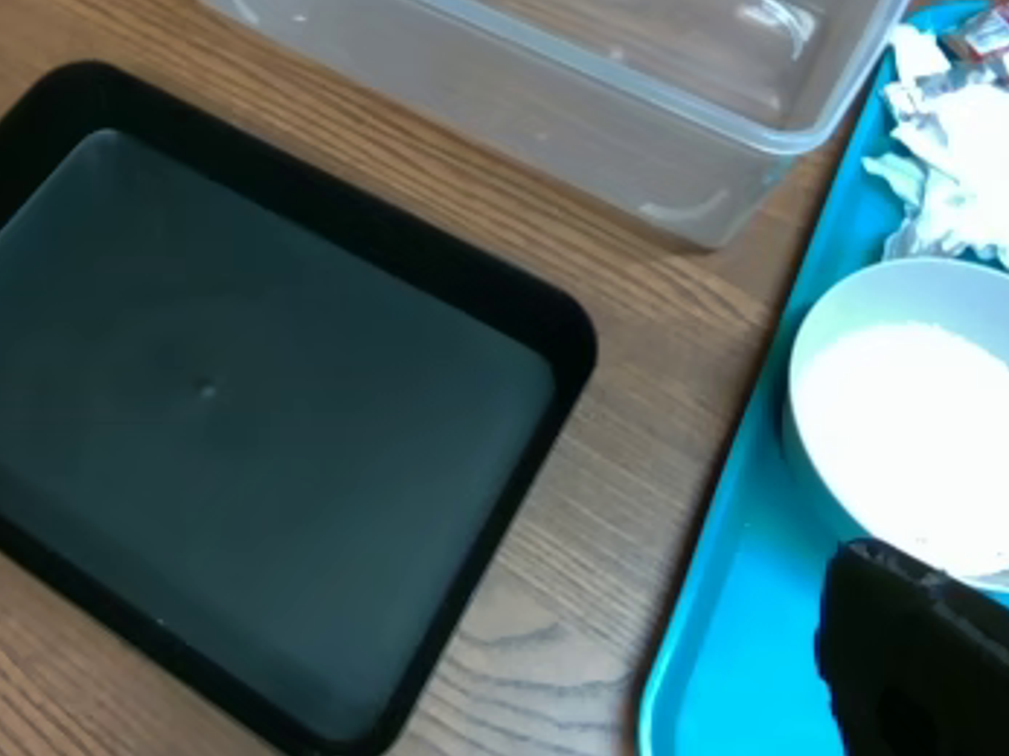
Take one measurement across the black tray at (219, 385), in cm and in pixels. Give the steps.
Actual size: about 19.6 cm
Opposite edges: (67, 594), (297, 160)
Size in the image = sqrt((297 - 67)^2 + (594 - 160)^2) = 491 px
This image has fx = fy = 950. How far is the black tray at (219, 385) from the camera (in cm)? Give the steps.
Depth = focal length * actual size / size in the image = 950 * 19.6 / 491 = 37.9 cm
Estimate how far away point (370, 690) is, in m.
0.33
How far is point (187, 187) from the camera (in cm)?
43.6
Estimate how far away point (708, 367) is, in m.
0.39
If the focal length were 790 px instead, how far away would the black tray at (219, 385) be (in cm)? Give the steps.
Depth = focal length * actual size / size in the image = 790 * 19.6 / 491 = 31.5 cm
